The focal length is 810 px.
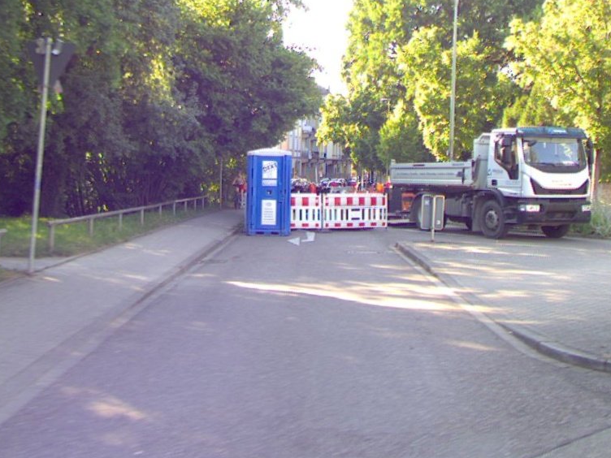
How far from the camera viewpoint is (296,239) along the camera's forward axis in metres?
19.3

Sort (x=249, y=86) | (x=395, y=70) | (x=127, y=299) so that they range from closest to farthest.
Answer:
(x=127, y=299) < (x=249, y=86) < (x=395, y=70)

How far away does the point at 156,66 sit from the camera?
27.6 m

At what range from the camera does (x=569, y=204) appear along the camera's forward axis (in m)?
21.0

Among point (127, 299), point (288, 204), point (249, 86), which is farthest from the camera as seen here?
point (249, 86)

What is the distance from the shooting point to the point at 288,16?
123ft

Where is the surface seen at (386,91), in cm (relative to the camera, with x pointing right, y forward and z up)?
(576, 5952, 971)

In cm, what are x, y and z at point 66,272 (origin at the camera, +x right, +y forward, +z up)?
(-336, 1106, -59)

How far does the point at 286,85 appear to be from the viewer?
2991 cm

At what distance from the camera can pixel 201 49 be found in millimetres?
27055

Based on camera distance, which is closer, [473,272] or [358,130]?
[473,272]

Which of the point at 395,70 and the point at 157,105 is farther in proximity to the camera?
the point at 395,70

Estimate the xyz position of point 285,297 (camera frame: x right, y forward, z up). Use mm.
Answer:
(-262, 9962, -796)

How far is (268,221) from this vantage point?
21.9 m

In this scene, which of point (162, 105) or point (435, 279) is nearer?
point (435, 279)

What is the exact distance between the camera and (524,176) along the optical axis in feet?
68.5

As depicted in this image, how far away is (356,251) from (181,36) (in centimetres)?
1442

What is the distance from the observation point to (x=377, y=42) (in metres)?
55.3

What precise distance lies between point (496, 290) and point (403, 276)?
1760 millimetres

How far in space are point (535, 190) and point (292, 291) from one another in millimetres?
12628

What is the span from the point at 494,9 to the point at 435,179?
31333 mm

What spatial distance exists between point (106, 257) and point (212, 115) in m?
18.0

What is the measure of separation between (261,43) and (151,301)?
23261 millimetres
